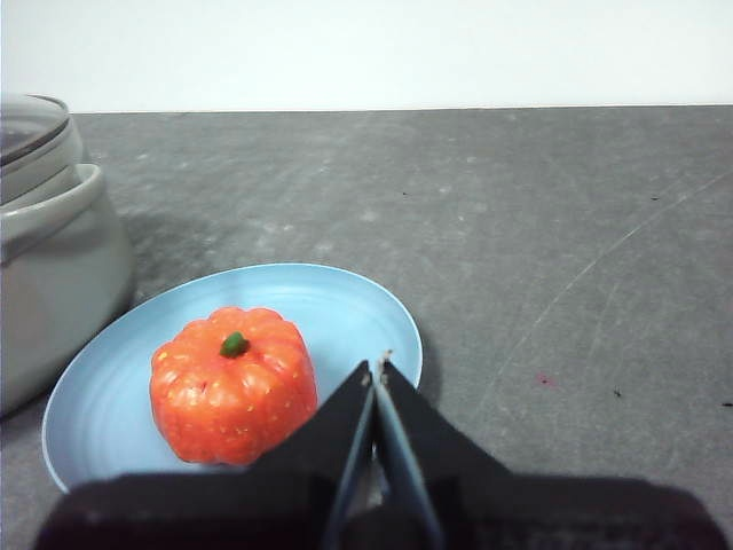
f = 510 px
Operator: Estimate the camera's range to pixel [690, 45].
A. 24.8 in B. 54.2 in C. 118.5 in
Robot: A
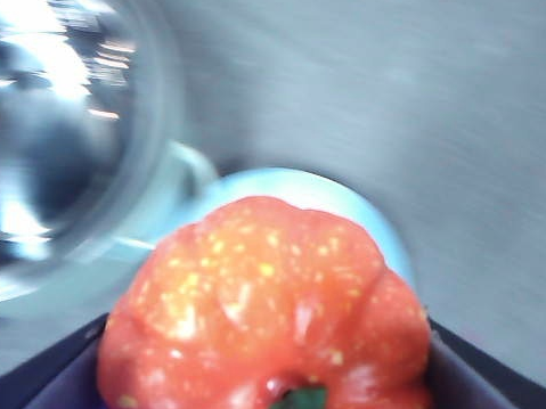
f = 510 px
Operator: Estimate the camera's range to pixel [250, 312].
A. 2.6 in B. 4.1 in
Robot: B
